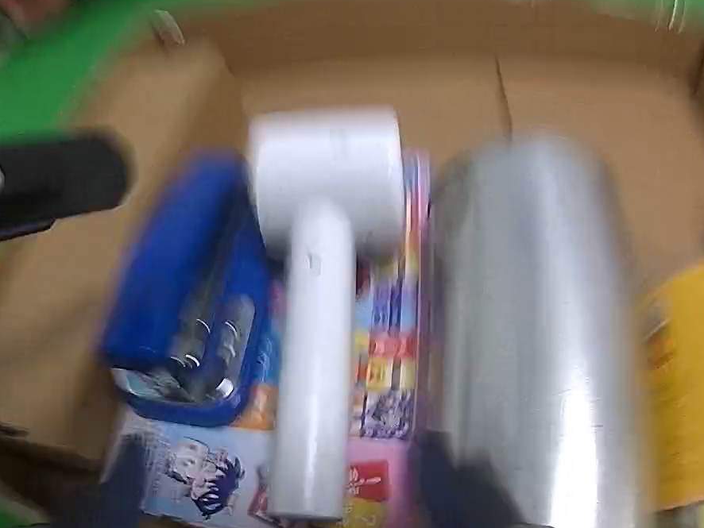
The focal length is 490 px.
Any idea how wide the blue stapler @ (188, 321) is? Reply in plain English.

My estimate is 66 mm.

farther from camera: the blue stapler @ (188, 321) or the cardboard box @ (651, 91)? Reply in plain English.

The cardboard box.

